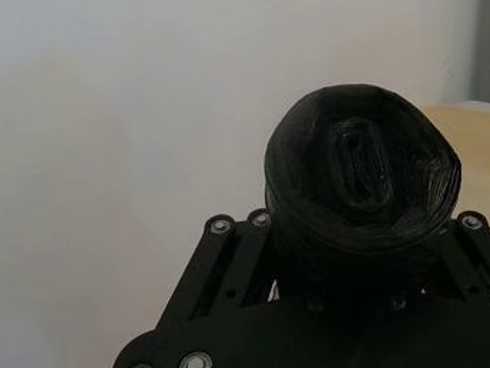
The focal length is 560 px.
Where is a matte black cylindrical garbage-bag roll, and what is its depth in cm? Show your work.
Location: (362, 173)
Edges: (362, 84), (362, 291)
Apparent size = 291 − 84 = 207 px
Physical size ≈ 5.1 cm
Depth = focal length × physical size ÷ apparent size = 560 × 5.1 ÷ 207 = 13.8 cm
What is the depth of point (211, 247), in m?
0.15
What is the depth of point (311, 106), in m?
0.14
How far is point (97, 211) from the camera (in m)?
0.27
